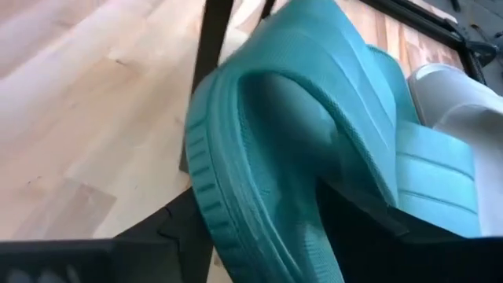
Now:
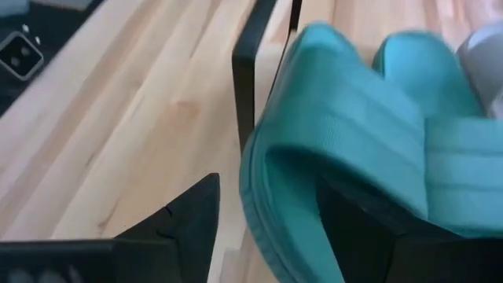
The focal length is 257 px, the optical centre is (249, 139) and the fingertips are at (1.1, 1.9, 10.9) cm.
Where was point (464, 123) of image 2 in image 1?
[421, 129]
